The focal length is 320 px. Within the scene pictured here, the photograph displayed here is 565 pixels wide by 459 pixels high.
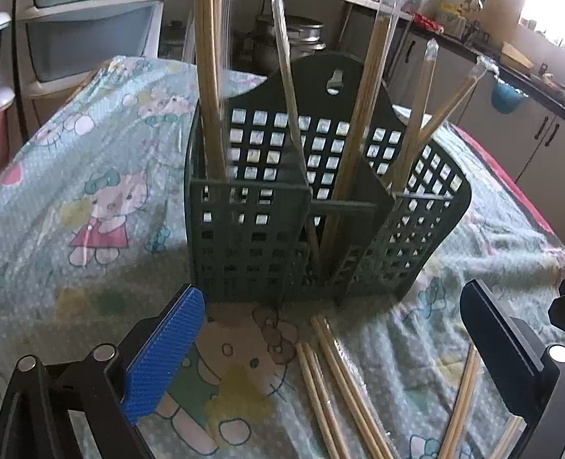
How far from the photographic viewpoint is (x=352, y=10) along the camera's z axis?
4.508 feet

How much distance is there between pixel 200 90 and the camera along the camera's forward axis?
0.172 meters

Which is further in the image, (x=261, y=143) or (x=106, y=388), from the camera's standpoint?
(x=261, y=143)

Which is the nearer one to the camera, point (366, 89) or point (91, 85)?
point (366, 89)

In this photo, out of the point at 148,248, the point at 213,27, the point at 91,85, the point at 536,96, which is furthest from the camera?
the point at 536,96

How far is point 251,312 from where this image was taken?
0.219m

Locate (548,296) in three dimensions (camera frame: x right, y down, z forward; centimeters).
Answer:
(32.3, 9.4, 28.4)

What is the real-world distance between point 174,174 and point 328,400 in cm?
24.8

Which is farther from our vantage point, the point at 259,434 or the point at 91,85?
the point at 91,85

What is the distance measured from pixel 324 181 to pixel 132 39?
60.1cm

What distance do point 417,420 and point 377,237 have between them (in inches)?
5.25

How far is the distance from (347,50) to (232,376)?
1745 mm

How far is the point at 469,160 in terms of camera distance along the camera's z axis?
0.513 metres

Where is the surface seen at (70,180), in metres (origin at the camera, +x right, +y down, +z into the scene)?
(-0.217, -0.043, 0.265)

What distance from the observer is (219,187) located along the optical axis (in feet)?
0.494

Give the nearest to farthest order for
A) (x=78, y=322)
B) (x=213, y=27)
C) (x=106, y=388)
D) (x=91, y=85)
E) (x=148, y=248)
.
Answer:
(x=106, y=388) < (x=213, y=27) < (x=78, y=322) < (x=148, y=248) < (x=91, y=85)

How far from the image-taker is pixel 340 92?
195mm

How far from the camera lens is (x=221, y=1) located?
0.146 meters

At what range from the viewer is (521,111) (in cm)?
104.6

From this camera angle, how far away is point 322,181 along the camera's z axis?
0.798 ft

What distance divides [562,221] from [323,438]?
1643mm

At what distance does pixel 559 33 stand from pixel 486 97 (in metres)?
0.895

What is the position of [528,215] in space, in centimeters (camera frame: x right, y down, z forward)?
(40.6, -1.6, 41.0)
